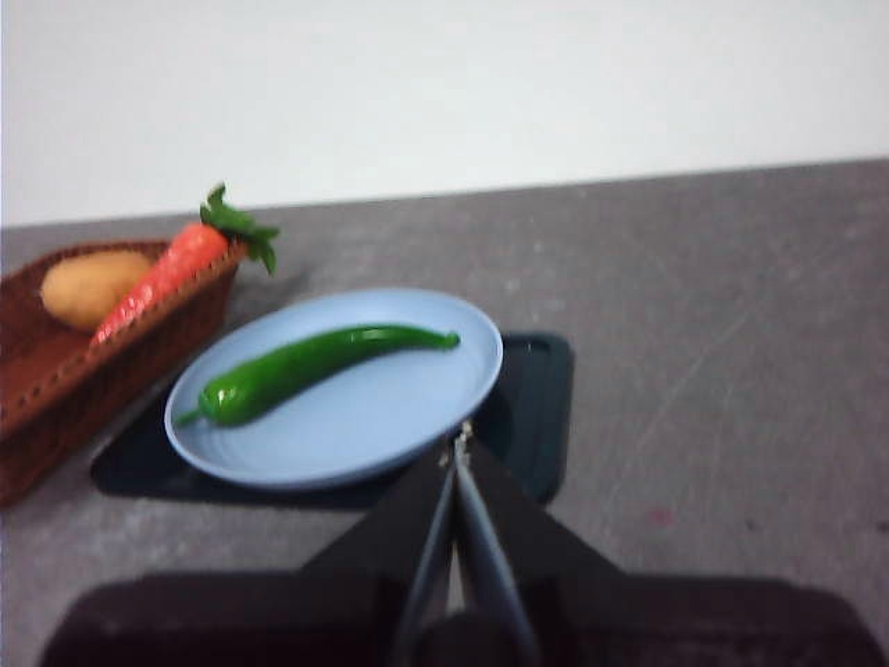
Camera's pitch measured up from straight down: 60°
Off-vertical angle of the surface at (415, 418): 87°
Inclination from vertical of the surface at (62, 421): 21°
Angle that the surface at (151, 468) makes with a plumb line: 89°
